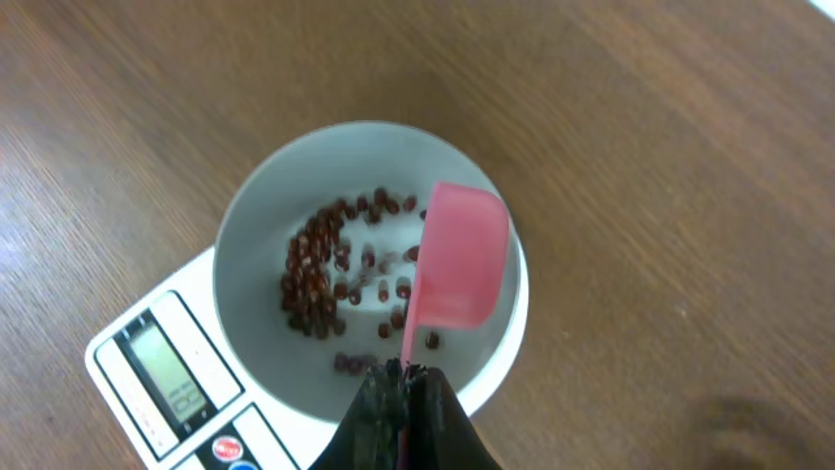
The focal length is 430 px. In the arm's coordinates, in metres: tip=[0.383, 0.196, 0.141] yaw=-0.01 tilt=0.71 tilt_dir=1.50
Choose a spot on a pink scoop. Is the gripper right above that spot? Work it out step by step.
Pink scoop: pixel (462, 256)
Going straight down, the gripper lands at: (400, 369)
Offset right in the image: about 0.014 m
Offset up in the image: about 0.033 m
Image right, in the arm's axes = (cos(yaw), sin(yaw)) = (cos(-0.01), sin(-0.01)) = (1.000, -0.010)
Image up, in the arm's axes = (-sin(yaw), cos(yaw)) = (0.010, 1.000)
Move = offset right * image right + offset up * image up = 0.014 * (1.000, -0.010) + 0.033 * (0.010, 1.000) = (0.014, 0.033) m
Goal = tip + move = (0.383, 0.196) + (0.014, 0.033) = (0.397, 0.229) m
Distance to move = sqrt(0.014^2 + 0.033^2) = 0.036 m
Lined up (within 0.02 m)? 0.036 >= 0.02, so no
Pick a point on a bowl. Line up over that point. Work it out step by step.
Bowl: pixel (355, 157)
Going straight down, the gripper lands at: (400, 369)
Offset right in the image: about -0.023 m
Offset up in the image: about 0.095 m
Image right, in the arm's axes = (cos(yaw), sin(yaw)) = (cos(-0.01), sin(-0.01)) = (1.000, -0.010)
Image up, in the arm's axes = (-sin(yaw), cos(yaw)) = (0.010, 1.000)
Move = offset right * image right + offset up * image up = -0.023 * (1.000, -0.010) + 0.095 * (0.010, 1.000) = (-0.022, 0.095) m
Goal = tip + move = (0.383, 0.196) + (-0.022, 0.095) = (0.361, 0.291) m
Distance to move = sqrt((-0.022)^2 + 0.095^2) = 0.098 m
Lined up before moving (within 0.02 m)? 0.098 >= 0.02, so no
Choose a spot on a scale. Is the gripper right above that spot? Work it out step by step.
Scale: pixel (201, 419)
Going straight down, the gripper lands at: (400, 369)
Offset right in the image: about -0.100 m
Offset up in the image: about -0.025 m
Image right, in the arm's axes = (cos(yaw), sin(yaw)) = (cos(-0.01), sin(-0.01)) = (1.000, -0.010)
Image up, in the arm's axes = (-sin(yaw), cos(yaw)) = (0.010, 1.000)
Move = offset right * image right + offset up * image up = -0.100 * (1.000, -0.010) + (-0.025) * (0.010, 1.000) = (-0.100, -0.024) m
Goal = tip + move = (0.383, 0.196) + (-0.100, -0.024) = (0.283, 0.172) m
Distance to move = sqrt((-0.100)^2 + (-0.024)^2) = 0.103 m
Lined up (within 0.02 m)? 0.103 >= 0.02, so no
